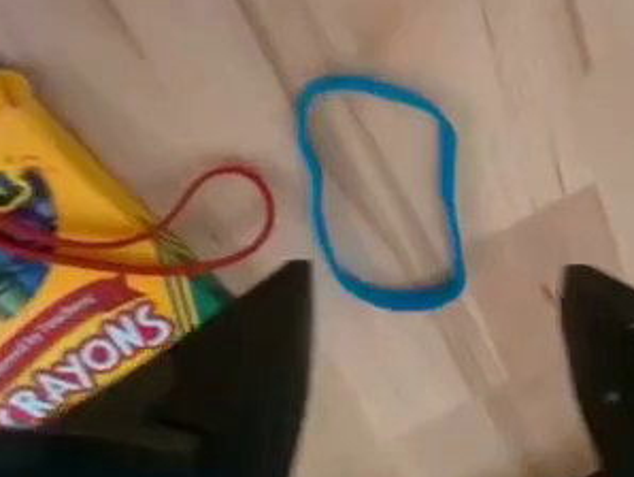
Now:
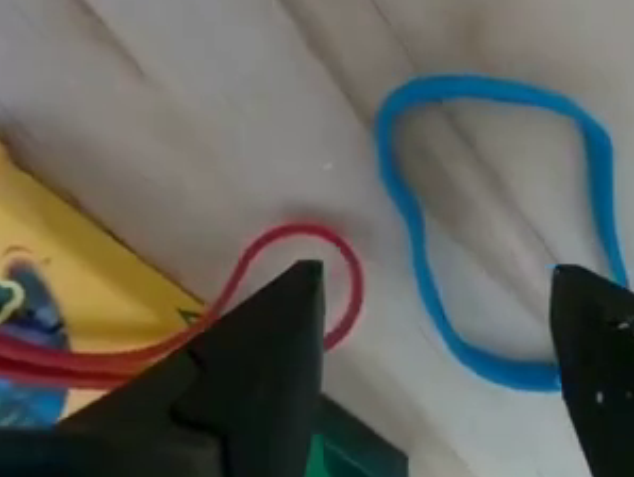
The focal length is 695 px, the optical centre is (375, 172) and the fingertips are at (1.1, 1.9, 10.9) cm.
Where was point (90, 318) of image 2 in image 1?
[76, 215]
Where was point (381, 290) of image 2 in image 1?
[287, 222]
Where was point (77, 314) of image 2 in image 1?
[68, 211]
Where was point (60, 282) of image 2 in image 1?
[59, 186]
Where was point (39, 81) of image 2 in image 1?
[61, 41]
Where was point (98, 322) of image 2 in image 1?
[82, 218]
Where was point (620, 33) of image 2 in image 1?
[471, 63]
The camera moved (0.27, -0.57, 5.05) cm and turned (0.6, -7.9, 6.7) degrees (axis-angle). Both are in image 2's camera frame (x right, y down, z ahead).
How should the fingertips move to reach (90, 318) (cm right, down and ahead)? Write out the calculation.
Same point in image 1: (76, 215)
Lens distortion: small
With the camera's turn undone = (76, 215) rotated by (-0.6, 7.9, -6.7) degrees = (190, 248)
Disparity in x = 190 - 90 = 100 px
Pixels from centre = 190 - 375 = -185 px
Depth = (focal length * move right - pixels from centre * move ahead) / disparity = (695 * 0.27 - (-185) * 5.05) / 100 = (187.65 - (-934.25)) / 100 = 1121.9 / 100 = 11.2 cm
Right of the camera = (x - centre x) * depth / focal length = (90 - 375) * 11.2 / 695 = -4.6 cm
Down from the camera = (y - centre y) * depth / focal length = (318 - 172) * 11.2 / 695 = 2.4 cm
From the fingertips = (right, down, depth) - fingertips = (-4.6, 2.4, 11.2) - (1.1, 1.9, 10.9) = (-5.7, 0.5, 0.3) cm
Between the fingers? no
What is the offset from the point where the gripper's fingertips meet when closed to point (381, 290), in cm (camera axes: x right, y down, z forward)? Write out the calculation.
Same point in image 1: (287, 222)
Lens distortion: small
With the camera's turn undone = (287, 222) rotated by (-0.6, 7.9, -6.7) degrees = (390, 233)
Disparity in y = 233 - 290 = -57 px
Pixels from centre = 233 - 172 = 61 px
Depth = (focal length * move down - pixels from centre * move ahead) / disparity = (695 * (-0.57) - 61 * 5.05) / (-57) = (-396.15 - 308.05) / (-57) = -704.2 / (-57) = 12.4 cm
Right of the camera = (x - centre x) * depth / focal length = (381 - 375) * 12.4 / 695 = 0.1 cm
Down from the camera = (y - centre y) * depth / focal length = (290 - 172) * 12.4 / 695 = 2.1 cm
From the fingertips = (right, down, depth) - fingertips = (0.1, 2.1, 12.4) - (1.1, 1.9, 10.9) = (-1.0, 0.2, 1.5) cm
Between the fingers? maybe
